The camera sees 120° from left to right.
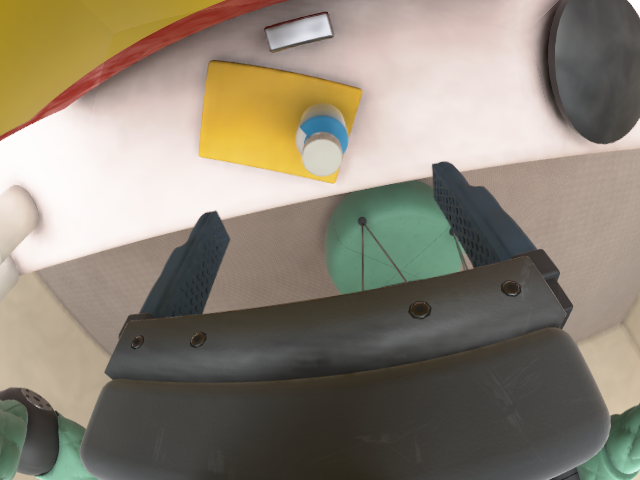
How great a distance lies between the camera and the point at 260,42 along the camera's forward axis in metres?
0.210

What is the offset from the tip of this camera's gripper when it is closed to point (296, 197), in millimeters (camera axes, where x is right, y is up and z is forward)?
(-25, 23, 149)

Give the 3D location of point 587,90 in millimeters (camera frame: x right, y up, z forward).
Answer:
(250, 140, 183)

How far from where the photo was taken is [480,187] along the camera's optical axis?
11.0 cm

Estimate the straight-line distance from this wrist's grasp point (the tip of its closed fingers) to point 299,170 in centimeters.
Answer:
12.5

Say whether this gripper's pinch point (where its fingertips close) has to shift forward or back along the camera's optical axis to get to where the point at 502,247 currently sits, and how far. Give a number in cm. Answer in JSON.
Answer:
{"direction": "back", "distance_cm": 6.9}

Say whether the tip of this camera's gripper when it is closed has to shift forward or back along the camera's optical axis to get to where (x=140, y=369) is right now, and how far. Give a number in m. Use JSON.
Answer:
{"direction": "back", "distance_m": 0.090}

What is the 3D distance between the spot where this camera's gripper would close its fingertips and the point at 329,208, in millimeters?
1008

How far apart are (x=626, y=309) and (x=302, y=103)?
3119mm

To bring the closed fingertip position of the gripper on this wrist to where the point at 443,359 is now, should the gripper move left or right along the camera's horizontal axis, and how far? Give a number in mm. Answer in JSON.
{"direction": "right", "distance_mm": 20}

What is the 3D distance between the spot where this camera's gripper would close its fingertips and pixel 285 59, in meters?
0.149

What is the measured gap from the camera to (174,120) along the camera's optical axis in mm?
247

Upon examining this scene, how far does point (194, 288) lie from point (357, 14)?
0.229 m

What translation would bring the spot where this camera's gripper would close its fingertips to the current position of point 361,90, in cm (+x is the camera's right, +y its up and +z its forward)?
(3.2, 10.2, 7.4)

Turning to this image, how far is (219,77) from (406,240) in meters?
0.847

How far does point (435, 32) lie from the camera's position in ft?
0.658

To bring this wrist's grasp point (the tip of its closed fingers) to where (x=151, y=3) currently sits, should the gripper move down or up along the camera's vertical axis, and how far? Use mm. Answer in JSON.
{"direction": "up", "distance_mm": 52}

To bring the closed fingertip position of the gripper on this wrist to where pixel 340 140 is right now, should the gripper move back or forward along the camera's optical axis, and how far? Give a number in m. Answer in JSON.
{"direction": "forward", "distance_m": 0.040}

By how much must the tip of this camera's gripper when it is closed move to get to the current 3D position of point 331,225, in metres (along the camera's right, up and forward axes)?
(0.039, 0.033, 0.940)

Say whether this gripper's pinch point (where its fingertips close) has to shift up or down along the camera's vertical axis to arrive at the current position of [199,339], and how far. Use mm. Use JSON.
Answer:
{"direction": "down", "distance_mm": 42}
